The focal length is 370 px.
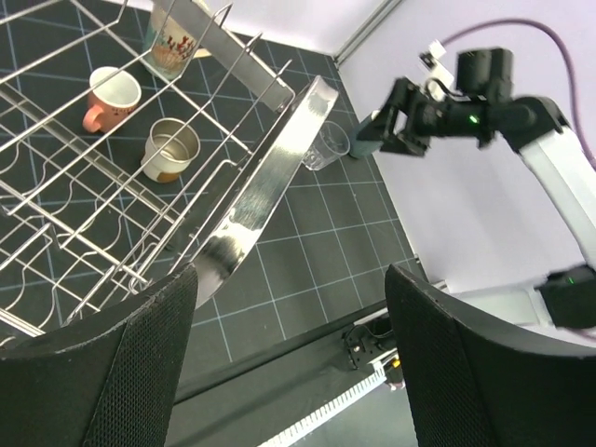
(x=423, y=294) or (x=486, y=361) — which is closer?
(x=486, y=361)

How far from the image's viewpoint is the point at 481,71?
493 mm

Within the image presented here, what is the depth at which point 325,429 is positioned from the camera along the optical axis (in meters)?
0.616

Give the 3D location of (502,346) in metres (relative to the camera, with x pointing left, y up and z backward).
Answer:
(-0.037, -0.022, -0.066)

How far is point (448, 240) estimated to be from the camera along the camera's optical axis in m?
0.958

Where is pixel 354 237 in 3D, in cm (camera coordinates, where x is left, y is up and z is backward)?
(-12.7, -2.8, -84.2)

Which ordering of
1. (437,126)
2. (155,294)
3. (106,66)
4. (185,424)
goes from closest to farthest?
(155,294) < (185,424) < (437,126) < (106,66)

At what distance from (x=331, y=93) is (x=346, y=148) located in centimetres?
62.0

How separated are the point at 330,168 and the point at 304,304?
0.353 meters

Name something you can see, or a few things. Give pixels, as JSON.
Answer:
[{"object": "tall grey-teal tumbler", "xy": [363, 144]}]

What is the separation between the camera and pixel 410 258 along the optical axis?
0.938 metres

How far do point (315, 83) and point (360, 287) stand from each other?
23.84 inches

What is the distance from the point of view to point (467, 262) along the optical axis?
3.048 feet

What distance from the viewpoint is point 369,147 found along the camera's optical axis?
2.973 feet

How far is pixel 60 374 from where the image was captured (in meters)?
0.060

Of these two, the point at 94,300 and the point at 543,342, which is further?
the point at 94,300

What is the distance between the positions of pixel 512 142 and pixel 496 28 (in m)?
0.489

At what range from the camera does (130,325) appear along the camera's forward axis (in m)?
0.087
